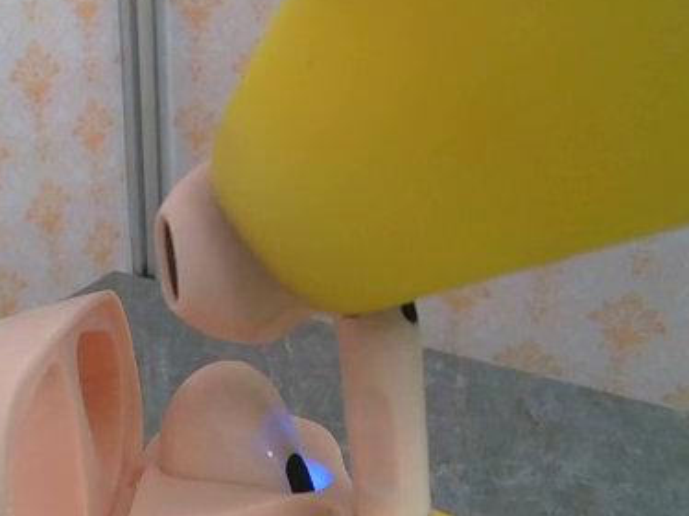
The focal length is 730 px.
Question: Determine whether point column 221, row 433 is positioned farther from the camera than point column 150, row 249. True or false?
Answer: False.

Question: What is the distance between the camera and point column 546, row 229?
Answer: 0.042 m.

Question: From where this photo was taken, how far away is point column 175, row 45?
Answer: 0.711 m.

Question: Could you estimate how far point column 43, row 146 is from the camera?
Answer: 0.628 m.

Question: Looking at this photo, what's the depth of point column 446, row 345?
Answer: 0.721 m.

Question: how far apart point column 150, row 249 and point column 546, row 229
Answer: 0.774 m.

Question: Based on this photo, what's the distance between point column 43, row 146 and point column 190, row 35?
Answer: 0.185 m.

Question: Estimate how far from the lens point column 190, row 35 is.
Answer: 0.702 m.

